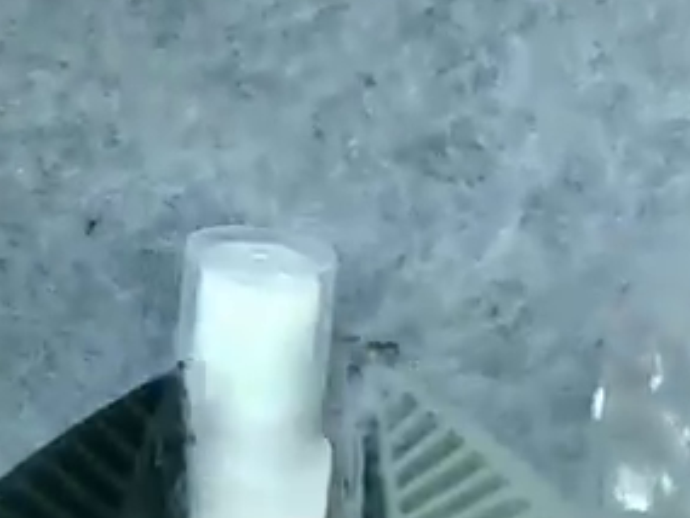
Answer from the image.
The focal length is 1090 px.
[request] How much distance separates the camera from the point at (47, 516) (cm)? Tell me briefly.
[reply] Roughly 10.3 centimetres.
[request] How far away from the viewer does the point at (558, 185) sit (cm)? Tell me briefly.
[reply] Looks like 12.7 centimetres.
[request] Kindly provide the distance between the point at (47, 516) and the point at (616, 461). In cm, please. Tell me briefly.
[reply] Around 7.3 centimetres, point to point.
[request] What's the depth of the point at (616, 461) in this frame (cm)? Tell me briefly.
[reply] About 14.1 centimetres.
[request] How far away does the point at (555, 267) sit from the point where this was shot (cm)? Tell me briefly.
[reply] The depth is 13.1 centimetres.
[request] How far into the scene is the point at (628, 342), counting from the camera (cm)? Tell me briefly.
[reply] The depth is 13.5 centimetres.
